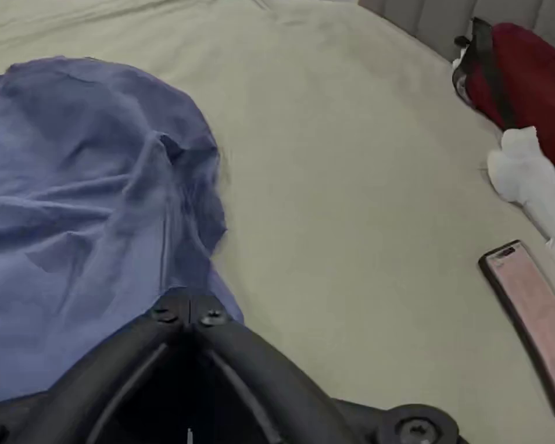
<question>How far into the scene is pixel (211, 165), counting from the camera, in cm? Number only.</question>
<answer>25.4</answer>
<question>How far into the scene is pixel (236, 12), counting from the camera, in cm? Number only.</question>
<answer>60.3</answer>
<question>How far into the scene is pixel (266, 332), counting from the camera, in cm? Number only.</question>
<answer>19.0</answer>
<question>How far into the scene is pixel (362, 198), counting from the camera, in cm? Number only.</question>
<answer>28.6</answer>
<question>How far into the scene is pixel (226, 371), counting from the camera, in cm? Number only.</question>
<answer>7.7</answer>
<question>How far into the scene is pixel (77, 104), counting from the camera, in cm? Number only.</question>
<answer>22.9</answer>
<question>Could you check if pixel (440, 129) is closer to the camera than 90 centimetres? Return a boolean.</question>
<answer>true</answer>
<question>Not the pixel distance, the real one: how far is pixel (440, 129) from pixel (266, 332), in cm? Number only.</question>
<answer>36.1</answer>
